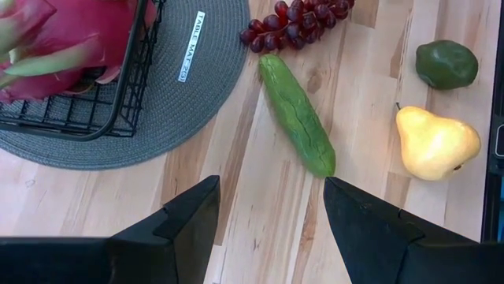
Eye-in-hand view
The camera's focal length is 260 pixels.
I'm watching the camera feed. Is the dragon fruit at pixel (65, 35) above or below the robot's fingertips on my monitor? The dragon fruit at pixel (65, 35) appears above the robot's fingertips in the photo.
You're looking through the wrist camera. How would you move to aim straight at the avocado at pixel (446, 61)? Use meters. Roughly 0.219 m right and 0.045 m up.
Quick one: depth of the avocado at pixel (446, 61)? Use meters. The depth is 0.301 m.
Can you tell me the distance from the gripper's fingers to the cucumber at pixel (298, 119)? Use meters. My estimate: 0.182 m.
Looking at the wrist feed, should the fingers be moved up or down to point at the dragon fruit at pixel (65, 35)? Up in the wrist-cam view.
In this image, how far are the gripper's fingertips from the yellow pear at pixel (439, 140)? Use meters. 0.240 m from the fingertips.
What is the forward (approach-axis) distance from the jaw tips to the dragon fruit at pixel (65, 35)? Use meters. Approximately 0.101 m.
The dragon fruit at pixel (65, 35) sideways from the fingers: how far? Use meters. My estimate is 0.146 m left.
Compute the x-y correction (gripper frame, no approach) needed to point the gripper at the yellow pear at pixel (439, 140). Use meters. It's 0.183 m right and 0.031 m down in the gripper's frame.
